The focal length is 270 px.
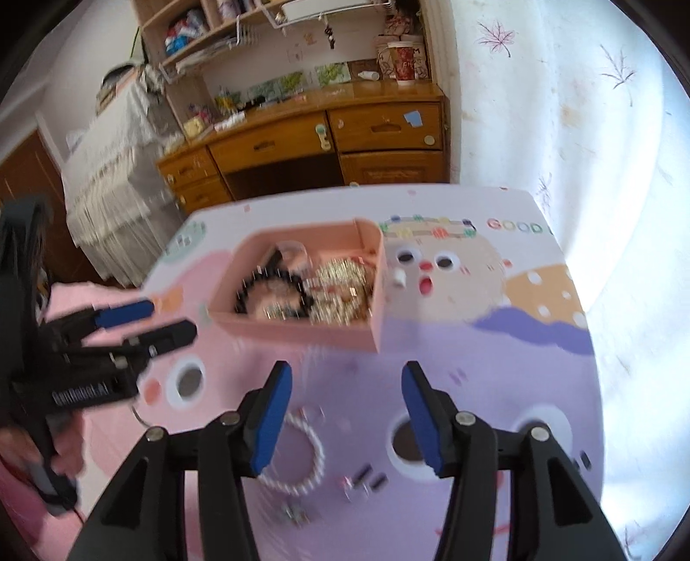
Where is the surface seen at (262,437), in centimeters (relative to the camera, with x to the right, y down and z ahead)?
(-2.6, 4.9, 7.0)

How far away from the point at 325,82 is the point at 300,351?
4.250 feet

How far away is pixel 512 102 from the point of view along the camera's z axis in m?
0.287

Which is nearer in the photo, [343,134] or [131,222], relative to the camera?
[343,134]

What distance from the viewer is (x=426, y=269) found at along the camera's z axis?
283 mm

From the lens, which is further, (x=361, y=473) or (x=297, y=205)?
(x=297, y=205)

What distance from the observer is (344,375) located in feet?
0.742

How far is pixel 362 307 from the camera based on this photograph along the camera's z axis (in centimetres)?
25.6

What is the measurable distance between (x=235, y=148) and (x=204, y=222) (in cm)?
53.0

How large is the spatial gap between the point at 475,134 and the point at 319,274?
362mm

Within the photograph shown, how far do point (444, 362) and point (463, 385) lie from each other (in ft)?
0.092

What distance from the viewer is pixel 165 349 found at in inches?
5.13

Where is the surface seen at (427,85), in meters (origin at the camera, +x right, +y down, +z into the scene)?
(0.278, -0.679, 0.702)

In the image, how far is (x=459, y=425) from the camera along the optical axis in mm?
68

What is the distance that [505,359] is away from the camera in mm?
200

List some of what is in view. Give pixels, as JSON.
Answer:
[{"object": "pearl bracelet", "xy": [310, 459]}]

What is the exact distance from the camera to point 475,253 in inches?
11.16

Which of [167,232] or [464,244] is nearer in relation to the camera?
[464,244]
